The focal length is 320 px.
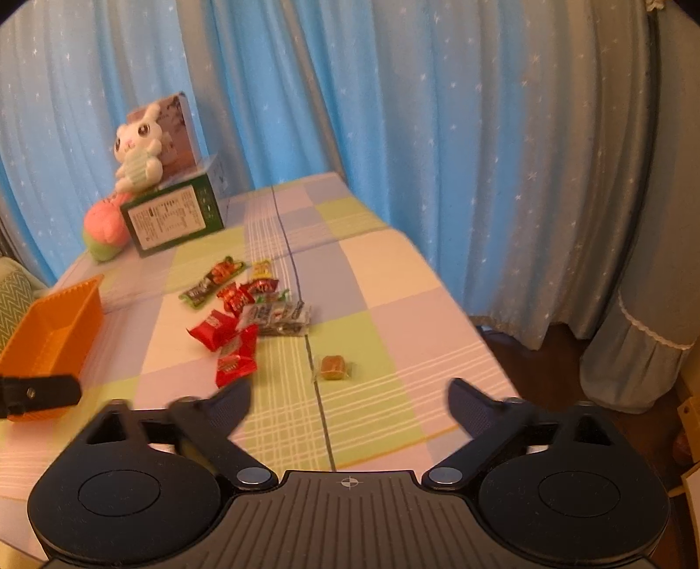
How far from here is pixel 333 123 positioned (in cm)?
77.2

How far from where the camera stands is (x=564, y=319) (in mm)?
1204

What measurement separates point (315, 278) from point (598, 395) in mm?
1185

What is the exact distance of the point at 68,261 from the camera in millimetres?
1073

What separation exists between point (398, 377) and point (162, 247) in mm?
562

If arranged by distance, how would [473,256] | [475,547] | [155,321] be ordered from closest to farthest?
[475,547]
[155,321]
[473,256]

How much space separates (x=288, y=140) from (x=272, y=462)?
0.862m

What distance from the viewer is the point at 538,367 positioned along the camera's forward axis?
1141 millimetres

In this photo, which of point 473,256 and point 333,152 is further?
point 473,256

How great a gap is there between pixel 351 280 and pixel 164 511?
392 mm

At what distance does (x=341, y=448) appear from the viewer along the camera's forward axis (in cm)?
25.0

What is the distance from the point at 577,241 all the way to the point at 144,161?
122.6cm

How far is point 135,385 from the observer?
0.329 m

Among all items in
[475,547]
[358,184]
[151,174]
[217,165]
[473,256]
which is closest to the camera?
[475,547]

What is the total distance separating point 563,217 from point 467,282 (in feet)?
1.425

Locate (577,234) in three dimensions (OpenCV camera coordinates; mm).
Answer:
(740, -223, 860)

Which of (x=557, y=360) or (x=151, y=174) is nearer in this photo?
(x=151, y=174)

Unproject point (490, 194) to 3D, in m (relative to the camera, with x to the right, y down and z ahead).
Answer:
(0.441, -0.338, 0.917)

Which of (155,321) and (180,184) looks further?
(180,184)

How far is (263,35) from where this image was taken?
2.117ft

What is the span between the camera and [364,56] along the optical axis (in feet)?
2.204

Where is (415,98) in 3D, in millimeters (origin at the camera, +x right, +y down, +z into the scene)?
(170, -524, 712)

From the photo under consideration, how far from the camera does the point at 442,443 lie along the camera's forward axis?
239mm
